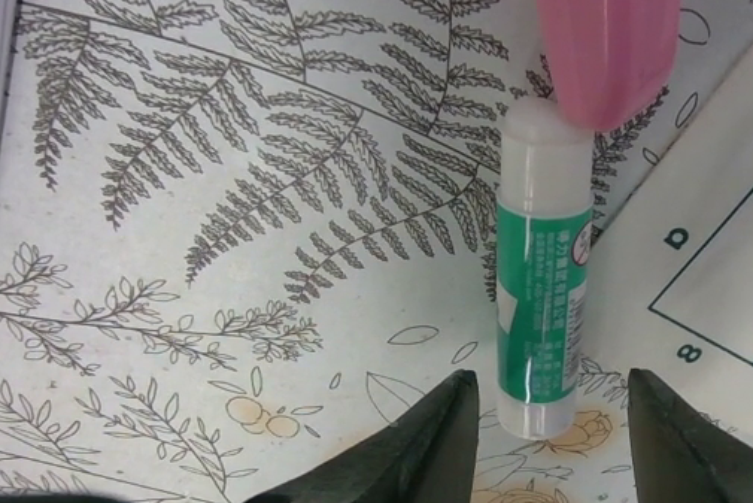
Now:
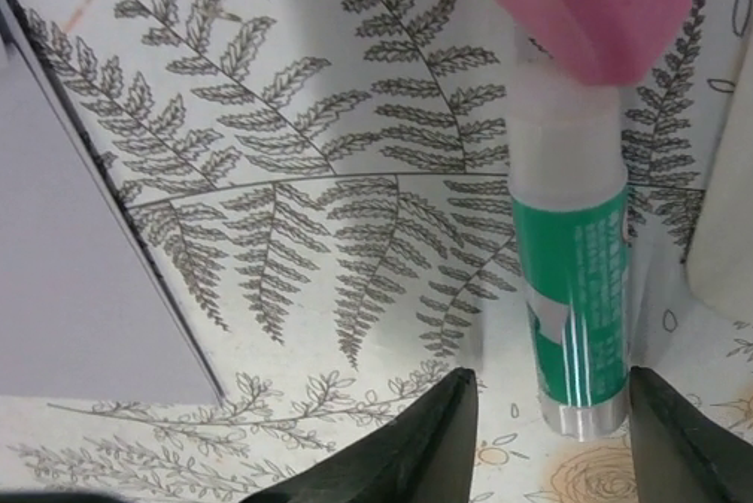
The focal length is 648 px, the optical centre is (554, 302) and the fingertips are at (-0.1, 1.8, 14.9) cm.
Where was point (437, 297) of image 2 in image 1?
[329, 239]
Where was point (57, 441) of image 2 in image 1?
out of view
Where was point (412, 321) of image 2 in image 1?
[287, 254]
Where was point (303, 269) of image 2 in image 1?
[203, 157]
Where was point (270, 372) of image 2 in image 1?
[73, 256]
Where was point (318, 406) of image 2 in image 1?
[108, 315]
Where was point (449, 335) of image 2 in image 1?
[317, 281]
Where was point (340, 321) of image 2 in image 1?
[207, 227]
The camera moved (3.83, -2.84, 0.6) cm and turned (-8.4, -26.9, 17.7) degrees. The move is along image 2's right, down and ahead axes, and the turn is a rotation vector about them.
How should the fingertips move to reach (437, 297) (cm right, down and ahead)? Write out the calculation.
Match in image 1: (329, 239)
Lens distortion: small
Without the rotation = (329, 239) rotated by (8.4, 26.9, -17.7) degrees = (614, 170)
Parallax in x = 614 - 437 = 177 px
Pixels from centre = 614 - 554 = 60 px
Depth = (focal length × move right - pixels from centre × move ahead) / parallax = (648 × 3.83 - 60 × 0.6) / 177 = (2481.84 - 36) / 177 = 2445.84 / 177 = 13.8 cm
Right of the camera = (x - centre x) × depth / focal length = (437 - 554) × 13.8 / 648 = -2.5 cm
Down from the camera = (y - centre y) × depth / focal length = (297 - 302) × 13.8 / 648 = -0.1 cm
From the fingertips = (right, down, depth) - fingertips = (-2.5, -0.1, 13.8) - (-0.1, 1.8, 14.9) = (-2.4, -1.9, -1.1) cm
Between the fingers? no
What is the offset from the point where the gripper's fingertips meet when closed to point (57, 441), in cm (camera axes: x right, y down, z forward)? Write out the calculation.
Match in image 1: out of view, so can't triangulate
Depth ≈ 18.7 cm
Right of the camera ≈ -14.6 cm
Down from the camera ≈ 4.0 cm
From the fingertips = (right, down, depth) - fingertips = (-14.6, 4.0, 18.7) - (-0.1, 1.8, 14.9) = (-14.5, 2.2, 3.8) cm
Between the fingers? no
